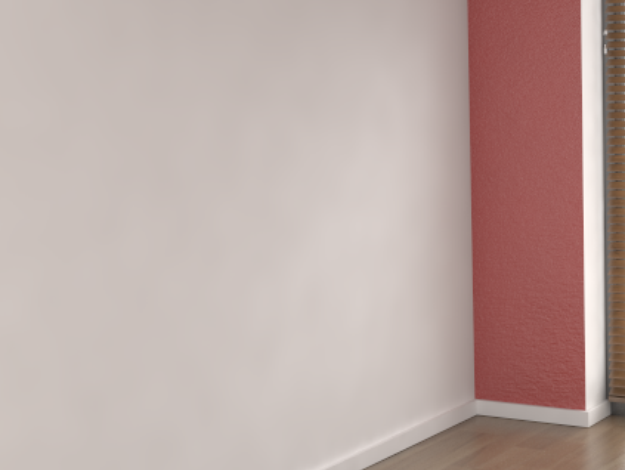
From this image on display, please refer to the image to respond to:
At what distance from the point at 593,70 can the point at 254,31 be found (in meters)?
1.59

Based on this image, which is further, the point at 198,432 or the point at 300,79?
the point at 300,79

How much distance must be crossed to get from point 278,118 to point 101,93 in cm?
78

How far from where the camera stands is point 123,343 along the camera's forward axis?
3.72 meters

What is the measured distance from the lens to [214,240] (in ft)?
13.2

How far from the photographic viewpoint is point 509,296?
17.3 feet

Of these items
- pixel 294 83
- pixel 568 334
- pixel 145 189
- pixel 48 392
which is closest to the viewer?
pixel 48 392

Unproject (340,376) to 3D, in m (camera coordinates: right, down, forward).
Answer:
(0.10, 0.49, 4.59)

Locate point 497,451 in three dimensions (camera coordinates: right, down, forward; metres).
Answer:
(0.68, 0.80, 4.84)

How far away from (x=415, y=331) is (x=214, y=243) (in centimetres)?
125

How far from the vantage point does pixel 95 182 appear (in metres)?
3.60

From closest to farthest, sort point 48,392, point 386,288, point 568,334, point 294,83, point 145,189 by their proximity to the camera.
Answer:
point 48,392 → point 145,189 → point 294,83 → point 386,288 → point 568,334

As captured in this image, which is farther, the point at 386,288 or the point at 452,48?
the point at 452,48

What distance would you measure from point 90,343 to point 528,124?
87.2 inches

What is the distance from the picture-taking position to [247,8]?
410 cm

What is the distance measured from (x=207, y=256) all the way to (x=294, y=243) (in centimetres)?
44

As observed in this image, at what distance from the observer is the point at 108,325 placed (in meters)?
3.67

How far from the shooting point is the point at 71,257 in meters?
3.54

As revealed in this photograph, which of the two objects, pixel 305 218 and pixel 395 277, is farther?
pixel 395 277

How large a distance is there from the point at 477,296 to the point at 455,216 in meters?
0.37

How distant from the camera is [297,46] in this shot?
4.31m

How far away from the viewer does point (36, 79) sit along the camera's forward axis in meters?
3.42

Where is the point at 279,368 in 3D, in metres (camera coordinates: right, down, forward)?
(-0.10, 0.43, 4.31)
